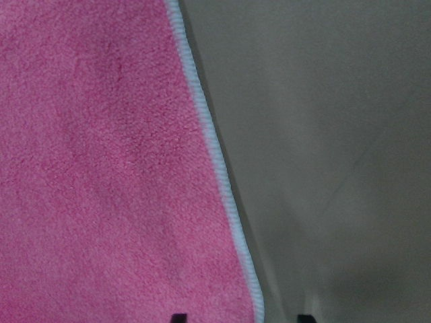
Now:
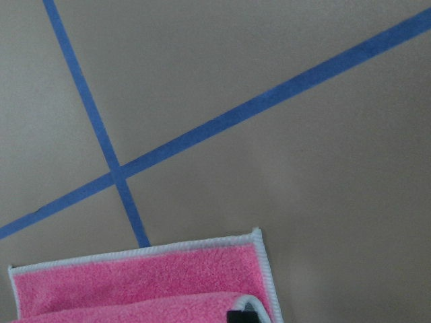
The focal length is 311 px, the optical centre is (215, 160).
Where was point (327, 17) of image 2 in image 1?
out of view
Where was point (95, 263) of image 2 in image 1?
out of view
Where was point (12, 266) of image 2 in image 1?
out of view
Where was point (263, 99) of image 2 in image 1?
out of view
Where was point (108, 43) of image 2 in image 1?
out of view
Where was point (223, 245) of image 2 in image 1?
out of view
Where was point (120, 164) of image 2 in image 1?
out of view
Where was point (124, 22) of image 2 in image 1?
out of view
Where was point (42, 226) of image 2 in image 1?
out of view
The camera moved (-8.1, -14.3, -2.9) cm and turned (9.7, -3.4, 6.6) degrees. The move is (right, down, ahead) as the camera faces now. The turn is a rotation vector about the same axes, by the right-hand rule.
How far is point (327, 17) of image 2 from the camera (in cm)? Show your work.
Match in image 1: out of view, so can't triangulate
Depth by eye ≈ 17.5 cm
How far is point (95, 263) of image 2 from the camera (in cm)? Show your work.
Match in image 1: out of view, so can't triangulate
Depth by eye ≈ 25.0 cm
